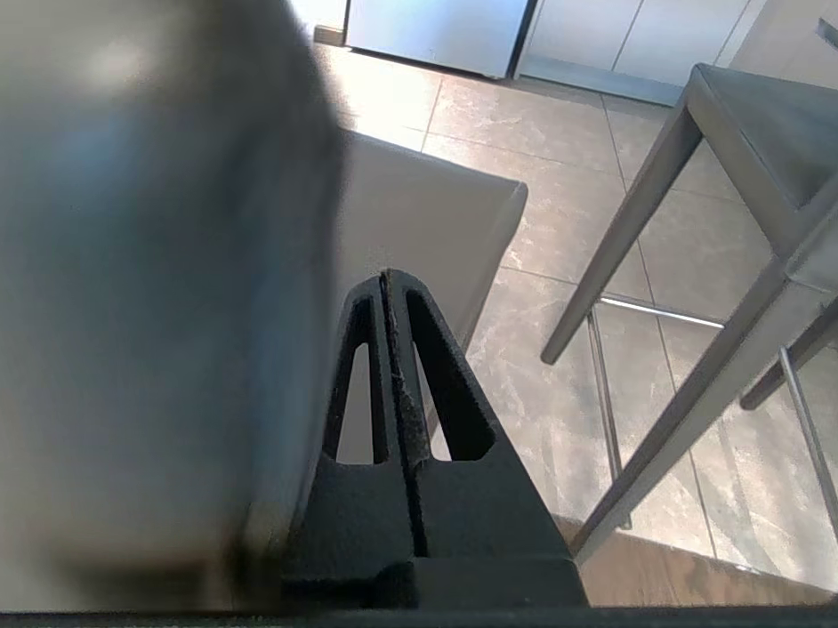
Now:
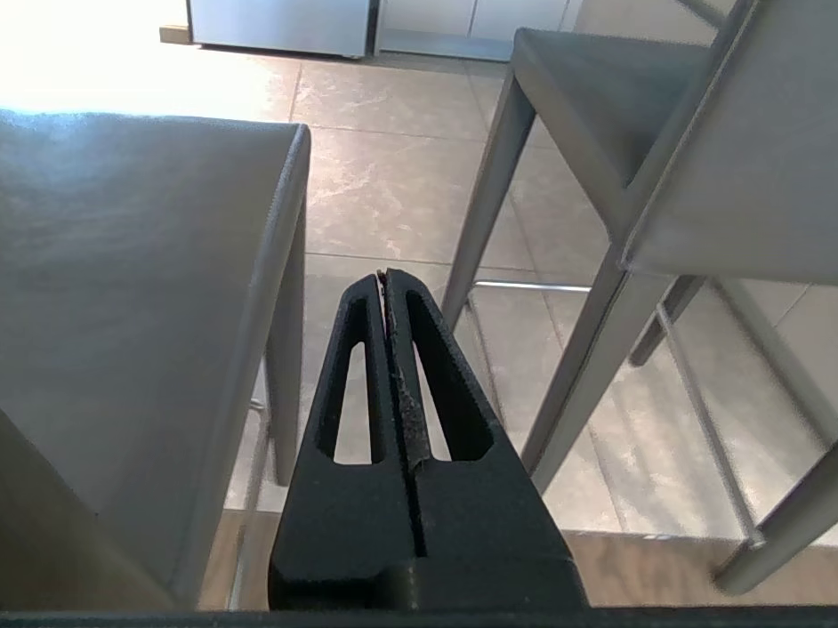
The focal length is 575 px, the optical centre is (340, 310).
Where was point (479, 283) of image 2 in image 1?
[603, 299]
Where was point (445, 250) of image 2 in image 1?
[565, 269]
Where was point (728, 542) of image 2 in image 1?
[822, 590]
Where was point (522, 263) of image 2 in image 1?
[640, 294]
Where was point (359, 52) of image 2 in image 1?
[500, 73]
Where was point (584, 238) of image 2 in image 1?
[706, 280]
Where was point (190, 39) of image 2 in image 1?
[343, 42]
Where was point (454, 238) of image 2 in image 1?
[574, 259]
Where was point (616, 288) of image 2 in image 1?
[771, 300]
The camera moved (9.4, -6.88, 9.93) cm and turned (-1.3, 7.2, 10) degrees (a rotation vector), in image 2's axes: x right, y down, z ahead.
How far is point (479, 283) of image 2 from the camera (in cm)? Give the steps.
Same point in image 1: (603, 299)
Lens distortion: small
Corrected for the turn = (603, 299) rotated by (1.3, -7.2, -10) degrees = (514, 249)
Parallax in x = 514 − 479 = 35 px
Pixels from centre = 514 − 340 = 174 px
Depth = (focal length × move right − pixels from centre × move ahead) ÷ parallax = (575 × 9.4 − 174 × 9.93) ÷ 35 = (5405 − 1727.82) ÷ 35 = 3677.18 ÷ 35 = 105.1 cm
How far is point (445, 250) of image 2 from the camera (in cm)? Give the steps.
Same point in image 1: (565, 269)
Lens distortion: small
Corrected for the turn = (565, 269) rotated by (1.3, -7.2, -10) degrees = (475, 227)
Parallax in x = 475 − 445 = 30 px
Pixels from centre = 475 − 340 = 135 px
Depth = (focal length × move right − pixels from centre × move ahead) ÷ parallax = (575 × 9.4 − 135 × 9.93) ÷ 30 = (5405 − 1340.55) ÷ 30 = 4064.45 ÷ 30 = 135.5 cm
